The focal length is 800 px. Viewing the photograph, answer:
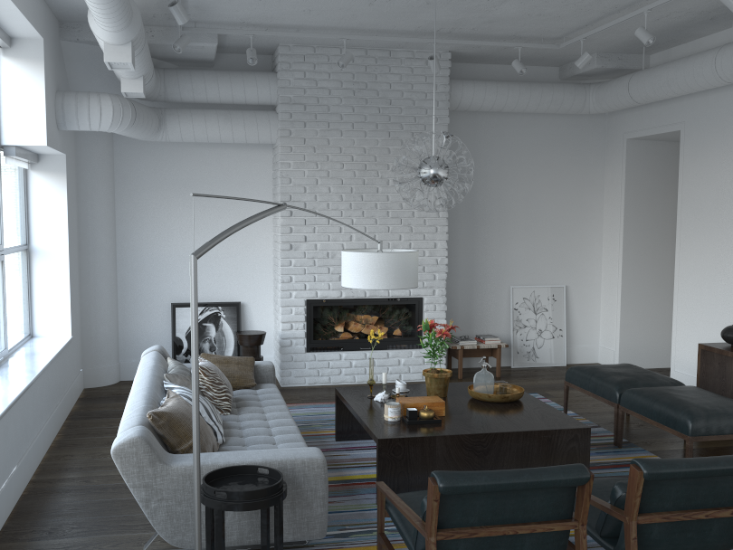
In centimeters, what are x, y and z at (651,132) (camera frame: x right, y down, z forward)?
(281, -140, 800)

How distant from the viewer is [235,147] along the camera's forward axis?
314 inches

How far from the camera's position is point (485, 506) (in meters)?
3.12

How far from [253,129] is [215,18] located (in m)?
1.29

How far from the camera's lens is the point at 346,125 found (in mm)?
7605

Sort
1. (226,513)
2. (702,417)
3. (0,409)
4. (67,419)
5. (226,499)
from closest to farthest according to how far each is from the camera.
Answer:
(226,499) < (226,513) < (0,409) < (702,417) < (67,419)

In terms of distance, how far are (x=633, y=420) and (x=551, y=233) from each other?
109 inches

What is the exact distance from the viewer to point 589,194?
885cm

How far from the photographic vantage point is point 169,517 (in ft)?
11.8

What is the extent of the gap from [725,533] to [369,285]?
203 cm

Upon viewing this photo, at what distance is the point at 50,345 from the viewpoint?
21.2 feet

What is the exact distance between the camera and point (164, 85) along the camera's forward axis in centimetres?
733

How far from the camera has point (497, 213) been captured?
28.3ft

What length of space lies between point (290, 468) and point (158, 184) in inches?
190

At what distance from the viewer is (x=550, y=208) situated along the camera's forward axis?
8763mm

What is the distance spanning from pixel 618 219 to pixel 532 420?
168 inches

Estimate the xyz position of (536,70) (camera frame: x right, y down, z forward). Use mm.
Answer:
(1800, -2176, 8603)

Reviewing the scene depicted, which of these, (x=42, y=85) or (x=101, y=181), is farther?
(x=101, y=181)

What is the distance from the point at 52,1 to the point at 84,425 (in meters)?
3.23

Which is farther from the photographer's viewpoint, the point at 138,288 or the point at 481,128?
the point at 481,128

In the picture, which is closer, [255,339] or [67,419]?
[67,419]

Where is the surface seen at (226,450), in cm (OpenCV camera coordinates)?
(-75, 94, 428)

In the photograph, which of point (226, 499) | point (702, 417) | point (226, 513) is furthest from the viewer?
point (702, 417)
